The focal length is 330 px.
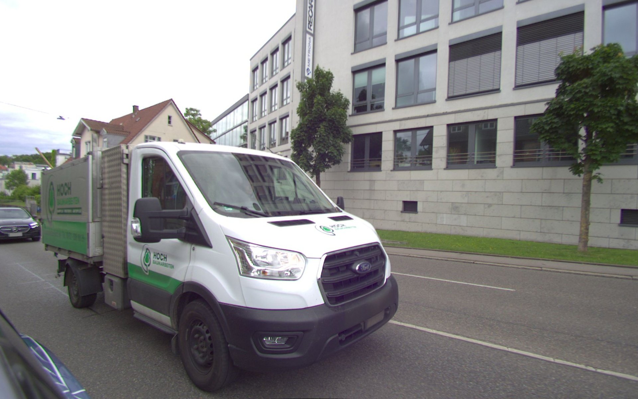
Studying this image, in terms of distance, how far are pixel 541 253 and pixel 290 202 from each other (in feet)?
30.5

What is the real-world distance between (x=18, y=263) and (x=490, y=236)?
640 inches

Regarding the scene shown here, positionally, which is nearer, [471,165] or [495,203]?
[495,203]

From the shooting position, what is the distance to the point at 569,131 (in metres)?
10.3

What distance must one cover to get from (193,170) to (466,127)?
15.3m

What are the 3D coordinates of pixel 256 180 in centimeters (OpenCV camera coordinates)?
(-84, -26, 482)

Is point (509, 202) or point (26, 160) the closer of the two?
point (26, 160)

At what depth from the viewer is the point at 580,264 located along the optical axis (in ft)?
28.6

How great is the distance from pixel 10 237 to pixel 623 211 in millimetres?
23977

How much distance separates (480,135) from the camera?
1535cm

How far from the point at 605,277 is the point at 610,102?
4.86 m

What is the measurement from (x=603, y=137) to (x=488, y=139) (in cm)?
708

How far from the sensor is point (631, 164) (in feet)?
36.6

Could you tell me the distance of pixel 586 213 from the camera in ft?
39.0

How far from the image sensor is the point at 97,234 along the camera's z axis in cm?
409

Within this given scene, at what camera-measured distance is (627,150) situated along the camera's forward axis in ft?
31.1

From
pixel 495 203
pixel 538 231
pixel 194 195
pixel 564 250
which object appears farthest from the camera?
pixel 495 203

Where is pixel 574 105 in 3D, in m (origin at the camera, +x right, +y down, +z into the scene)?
(7.48, -2.59, 9.55)

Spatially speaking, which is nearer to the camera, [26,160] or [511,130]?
[26,160]

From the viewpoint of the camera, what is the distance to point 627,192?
1122 centimetres

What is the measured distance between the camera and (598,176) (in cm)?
1000

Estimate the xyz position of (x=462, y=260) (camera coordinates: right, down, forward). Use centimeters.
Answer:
(426, 172, 953)

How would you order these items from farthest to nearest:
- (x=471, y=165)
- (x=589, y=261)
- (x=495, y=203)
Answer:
1. (x=471, y=165)
2. (x=495, y=203)
3. (x=589, y=261)
